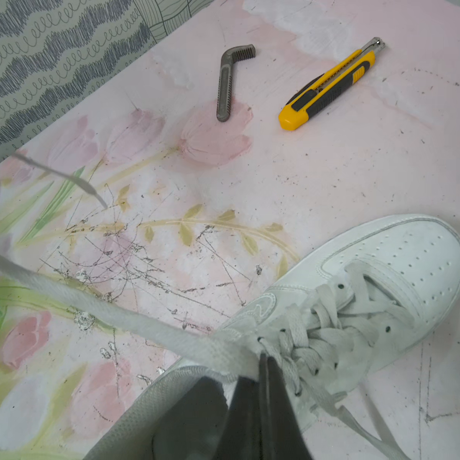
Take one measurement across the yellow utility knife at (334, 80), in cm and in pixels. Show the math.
Real span ≈ 15.9 cm
Endpoints: (280, 123), (383, 42)
Span in pixels = √((383 − 280)² + (123 − 42)²) = 131 px
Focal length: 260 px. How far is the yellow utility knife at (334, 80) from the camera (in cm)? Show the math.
Distance from the camera = focal length × real span / span in pixels = 260 × 15.9 / 131 = 31.6 cm
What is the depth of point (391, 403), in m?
0.20
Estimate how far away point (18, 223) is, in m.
0.38
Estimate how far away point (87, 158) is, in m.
0.39
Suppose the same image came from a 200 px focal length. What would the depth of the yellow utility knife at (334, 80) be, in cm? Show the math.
Distance from the camera = focal length × real span / span in pixels = 200 × 15.9 / 131 = 24.3 cm
